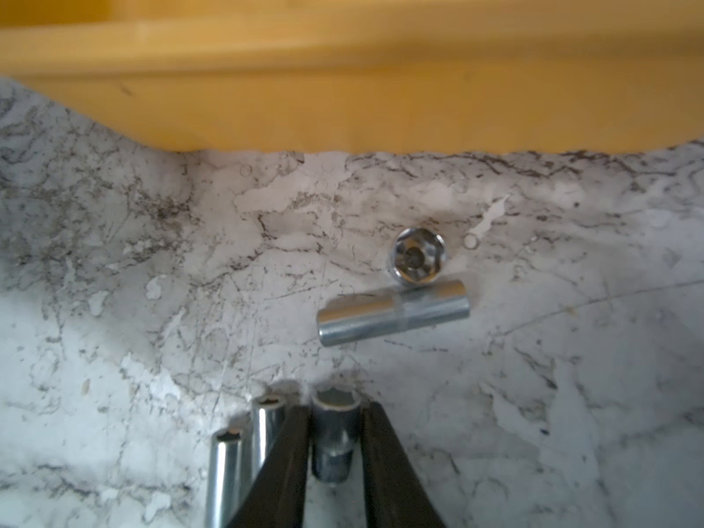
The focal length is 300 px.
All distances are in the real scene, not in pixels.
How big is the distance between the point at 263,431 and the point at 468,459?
66 millimetres

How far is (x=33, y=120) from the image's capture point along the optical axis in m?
0.124

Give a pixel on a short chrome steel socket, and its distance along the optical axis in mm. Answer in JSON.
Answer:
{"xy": [331, 444], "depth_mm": 88}

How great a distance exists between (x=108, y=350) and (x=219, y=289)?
50 mm

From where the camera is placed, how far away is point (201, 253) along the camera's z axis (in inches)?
4.38

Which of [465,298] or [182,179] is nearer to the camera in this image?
[465,298]

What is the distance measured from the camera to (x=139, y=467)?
0.105 m

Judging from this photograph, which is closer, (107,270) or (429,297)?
(429,297)

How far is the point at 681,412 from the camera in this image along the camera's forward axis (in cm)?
9.5

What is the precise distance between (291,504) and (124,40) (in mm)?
90

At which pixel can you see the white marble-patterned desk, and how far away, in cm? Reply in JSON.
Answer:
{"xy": [106, 274], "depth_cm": 11.4}

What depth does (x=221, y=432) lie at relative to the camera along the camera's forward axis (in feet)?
0.326

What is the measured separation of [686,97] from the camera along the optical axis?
0.065m

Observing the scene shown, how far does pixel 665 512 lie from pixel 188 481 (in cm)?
15.0

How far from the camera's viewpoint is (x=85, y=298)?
0.113 m

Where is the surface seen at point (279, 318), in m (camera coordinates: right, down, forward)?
(-0.027, 0.018, 0.106)

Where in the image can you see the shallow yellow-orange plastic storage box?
(335, 91)

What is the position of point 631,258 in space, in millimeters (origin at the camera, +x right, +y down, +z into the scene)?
(88, -2, 99)

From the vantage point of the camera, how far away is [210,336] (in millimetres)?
108
